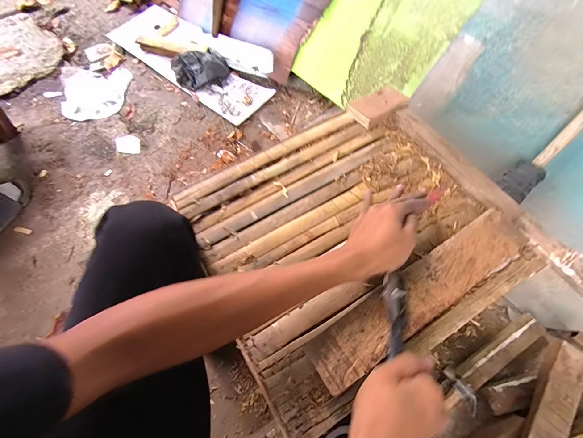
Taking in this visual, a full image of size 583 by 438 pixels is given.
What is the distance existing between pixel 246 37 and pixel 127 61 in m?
0.564

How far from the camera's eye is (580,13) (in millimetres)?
559

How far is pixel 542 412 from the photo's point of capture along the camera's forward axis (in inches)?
21.25

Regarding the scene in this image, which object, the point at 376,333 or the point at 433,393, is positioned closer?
the point at 433,393

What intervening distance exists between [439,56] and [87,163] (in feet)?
3.842

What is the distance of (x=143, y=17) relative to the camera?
1.244 metres

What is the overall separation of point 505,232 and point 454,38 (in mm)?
617

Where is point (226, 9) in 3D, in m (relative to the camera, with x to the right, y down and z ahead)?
(-0.258, -0.837, 1.093)

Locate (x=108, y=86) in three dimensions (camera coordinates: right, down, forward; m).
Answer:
(-0.746, -0.538, 1.114)

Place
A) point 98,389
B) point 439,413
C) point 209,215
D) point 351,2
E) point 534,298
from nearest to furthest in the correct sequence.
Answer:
point 98,389 → point 439,413 → point 209,215 → point 534,298 → point 351,2

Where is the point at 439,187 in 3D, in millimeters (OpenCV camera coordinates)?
(230, -48, 423)

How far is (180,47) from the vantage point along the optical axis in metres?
1.146

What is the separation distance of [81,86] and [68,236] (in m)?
0.654

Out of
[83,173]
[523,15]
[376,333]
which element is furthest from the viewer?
[83,173]

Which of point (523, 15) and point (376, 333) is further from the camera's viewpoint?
point (523, 15)

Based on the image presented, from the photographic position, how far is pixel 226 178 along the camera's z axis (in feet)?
1.451

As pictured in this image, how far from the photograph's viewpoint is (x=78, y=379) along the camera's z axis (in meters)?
0.189

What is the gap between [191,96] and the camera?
42.67 inches

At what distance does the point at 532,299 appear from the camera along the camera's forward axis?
2.240ft

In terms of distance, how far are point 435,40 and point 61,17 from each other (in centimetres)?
175.3

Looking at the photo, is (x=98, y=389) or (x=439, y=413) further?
(x=439, y=413)

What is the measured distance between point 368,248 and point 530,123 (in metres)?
0.624

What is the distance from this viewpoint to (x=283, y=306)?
27.9cm
